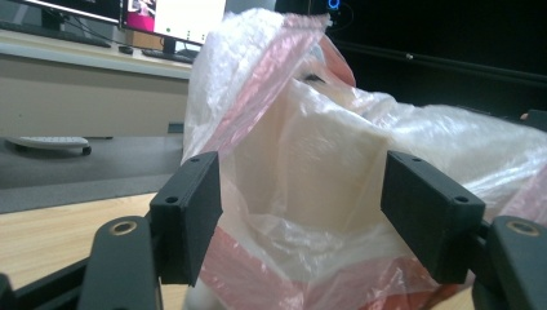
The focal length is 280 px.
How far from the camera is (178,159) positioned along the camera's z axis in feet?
6.868

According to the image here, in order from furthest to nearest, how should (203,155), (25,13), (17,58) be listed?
(25,13)
(17,58)
(203,155)

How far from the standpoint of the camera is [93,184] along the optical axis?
1549 millimetres

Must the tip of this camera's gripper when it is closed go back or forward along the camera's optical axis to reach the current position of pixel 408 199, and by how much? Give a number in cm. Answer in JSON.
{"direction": "back", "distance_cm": 2.3}

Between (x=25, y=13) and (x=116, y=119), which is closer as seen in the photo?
(x=116, y=119)

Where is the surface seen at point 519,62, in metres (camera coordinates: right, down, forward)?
(0.835, -0.315, 0.949)

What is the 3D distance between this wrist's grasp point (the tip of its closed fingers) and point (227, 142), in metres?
0.039

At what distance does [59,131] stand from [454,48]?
68.43 inches

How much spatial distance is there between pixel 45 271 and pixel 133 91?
48.23 inches

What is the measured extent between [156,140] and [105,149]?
428 millimetres

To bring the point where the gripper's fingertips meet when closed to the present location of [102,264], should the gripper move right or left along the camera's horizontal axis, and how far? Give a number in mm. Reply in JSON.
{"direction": "left", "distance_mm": 43}

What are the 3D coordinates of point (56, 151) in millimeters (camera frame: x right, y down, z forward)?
(-1375, -21, 1751)

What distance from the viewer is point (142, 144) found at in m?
2.175

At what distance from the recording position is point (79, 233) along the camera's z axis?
421mm

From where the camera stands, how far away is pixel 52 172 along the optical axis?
5.088 ft

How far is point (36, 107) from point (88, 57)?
30.7 cm

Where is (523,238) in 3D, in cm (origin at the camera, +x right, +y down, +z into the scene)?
(5.2, 1.7, 5.8)

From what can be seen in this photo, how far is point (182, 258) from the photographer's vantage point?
0.071m

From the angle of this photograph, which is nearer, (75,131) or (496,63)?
(496,63)

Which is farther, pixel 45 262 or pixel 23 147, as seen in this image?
pixel 23 147

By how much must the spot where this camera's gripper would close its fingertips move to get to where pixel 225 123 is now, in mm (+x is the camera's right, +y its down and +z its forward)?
(-33, -22, 20)

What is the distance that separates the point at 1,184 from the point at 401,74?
1.973 meters

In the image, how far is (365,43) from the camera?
4.574 ft

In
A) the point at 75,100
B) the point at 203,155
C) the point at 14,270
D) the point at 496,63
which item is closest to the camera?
the point at 203,155

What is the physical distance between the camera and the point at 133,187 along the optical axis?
161.3 centimetres

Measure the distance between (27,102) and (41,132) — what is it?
0.142 meters

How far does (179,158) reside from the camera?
2112 millimetres
